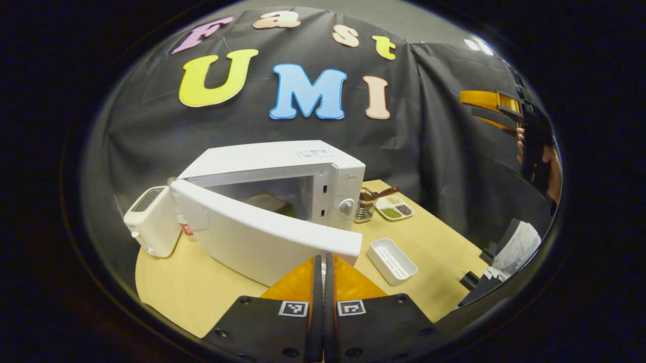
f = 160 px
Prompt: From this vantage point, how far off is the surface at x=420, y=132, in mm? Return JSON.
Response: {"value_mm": 868}

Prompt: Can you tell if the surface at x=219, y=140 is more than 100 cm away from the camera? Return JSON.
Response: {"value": false}

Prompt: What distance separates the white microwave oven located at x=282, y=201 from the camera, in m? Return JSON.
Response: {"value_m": 0.517}

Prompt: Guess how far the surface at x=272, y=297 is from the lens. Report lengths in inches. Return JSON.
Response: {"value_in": 2.8}

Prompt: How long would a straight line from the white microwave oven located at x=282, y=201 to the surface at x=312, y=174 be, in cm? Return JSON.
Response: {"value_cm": 20.8}

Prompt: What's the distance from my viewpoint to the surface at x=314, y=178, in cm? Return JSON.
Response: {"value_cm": 37.6}

